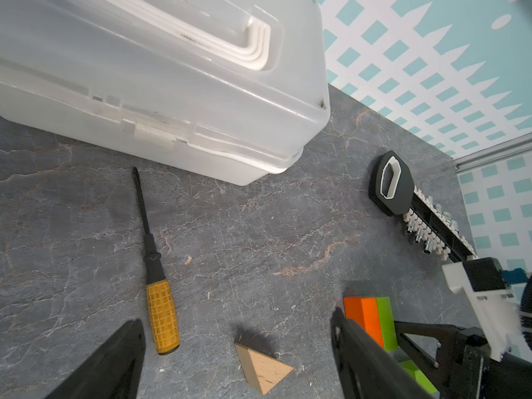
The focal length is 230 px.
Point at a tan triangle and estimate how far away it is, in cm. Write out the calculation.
Pixel: (262, 365)
Edges: (250, 386), (265, 354)
Size in the image = √((265 − 250)² + (386 − 354)²) = 35 px
Actual size ≈ 3.3 cm
Depth = focal length × actual size / size in the image = 230 × 3.3 / 35 = 21.7 cm
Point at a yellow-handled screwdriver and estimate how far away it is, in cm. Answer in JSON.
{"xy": [156, 276], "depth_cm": 21.0}
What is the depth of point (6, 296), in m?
0.17
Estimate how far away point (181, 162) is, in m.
0.24
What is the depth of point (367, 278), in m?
0.36
